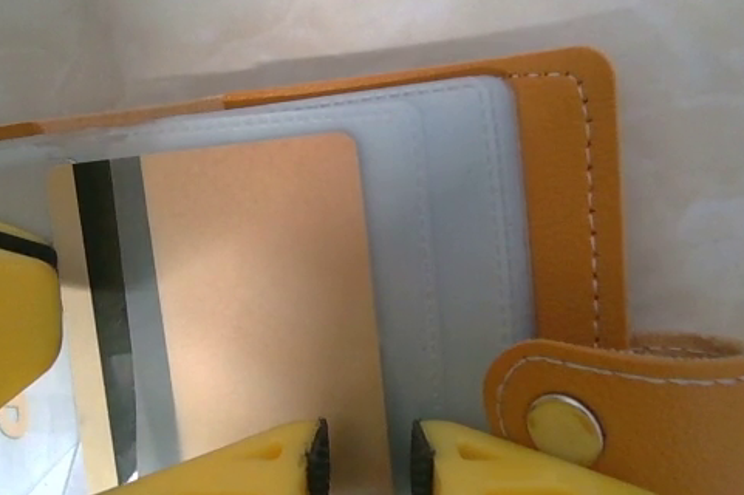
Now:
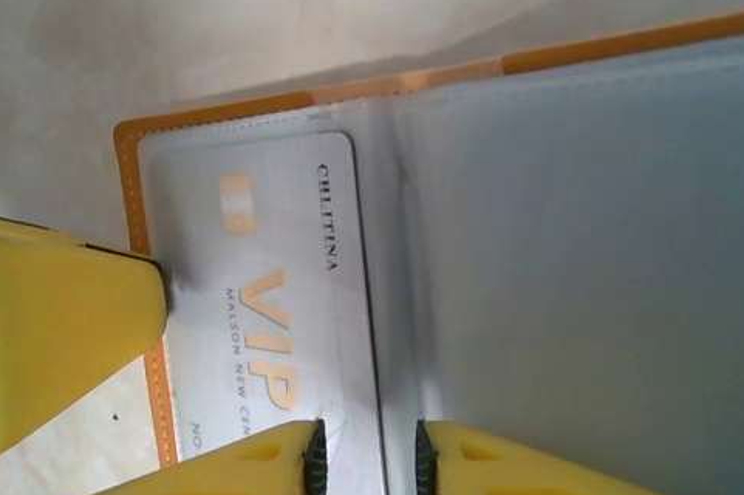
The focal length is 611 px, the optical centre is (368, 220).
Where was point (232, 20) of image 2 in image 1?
[14, 14]
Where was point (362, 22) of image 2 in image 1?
[139, 28]
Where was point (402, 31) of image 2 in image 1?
[175, 40]
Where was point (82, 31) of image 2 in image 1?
out of view
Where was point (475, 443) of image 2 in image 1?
on the gripper
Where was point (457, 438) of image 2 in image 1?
on the gripper
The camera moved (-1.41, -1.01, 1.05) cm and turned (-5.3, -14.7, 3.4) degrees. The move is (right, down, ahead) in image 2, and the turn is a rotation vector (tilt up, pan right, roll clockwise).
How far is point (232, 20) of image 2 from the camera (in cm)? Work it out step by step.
Same point in image 1: (14, 14)
Lens distortion: small
Without the rotation = (14, 14) rotated by (5.3, 14.7, -3.4) degrees = (180, -10)
Shift in x = 180 - 232 = -52 px
Pixels from centre = 180 - 368 = -188 px
Depth = (focal length × move right - pixels from centre × move ahead) / shift = (611 × (-1.41) - (-188) × 1.05) / (-52) = (-861.51 - (-197.4)) / (-52) = -664.11 / (-52) = 12.8 cm
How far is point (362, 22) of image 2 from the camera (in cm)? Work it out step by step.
Same point in image 1: (139, 28)
Lens distortion: small
Without the rotation = (139, 28) rotated by (5.3, 14.7, -3.4) degrees = (289, -13)
Shift in x = 289 - 362 = -73 px
Pixels from centre = 289 - 368 = -79 px
Depth = (focal length × move right - pixels from centre × move ahead) / shift = (611 × (-1.41) - (-79) × 1.05) / (-73) = (-861.51 - (-82.95)) / (-73) = -778.56 / (-73) = 10.7 cm
